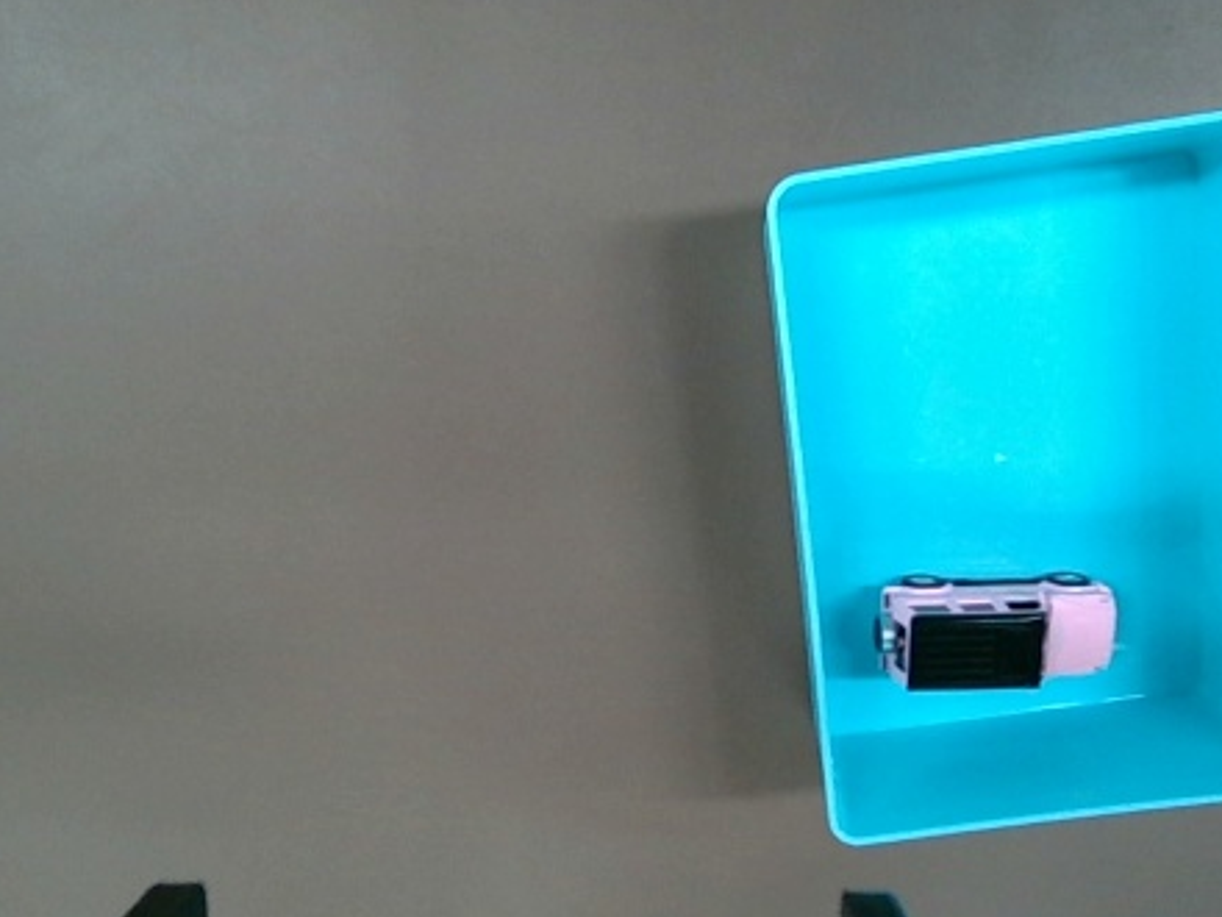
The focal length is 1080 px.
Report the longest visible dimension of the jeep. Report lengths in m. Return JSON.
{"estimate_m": 0.123}
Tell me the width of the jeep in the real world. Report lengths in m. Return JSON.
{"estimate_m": 0.059}
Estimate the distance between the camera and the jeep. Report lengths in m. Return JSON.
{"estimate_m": 0.549}
